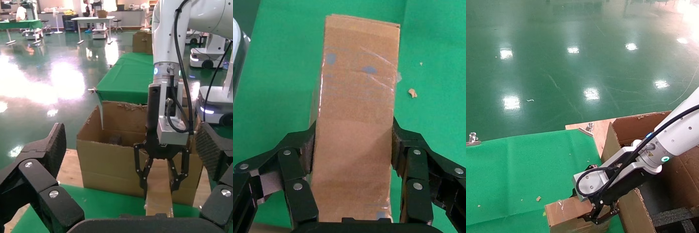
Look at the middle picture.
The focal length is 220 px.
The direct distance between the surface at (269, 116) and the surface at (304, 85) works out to 8.1 cm.
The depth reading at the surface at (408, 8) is 42.4 cm.
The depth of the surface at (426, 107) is 40.0 cm.
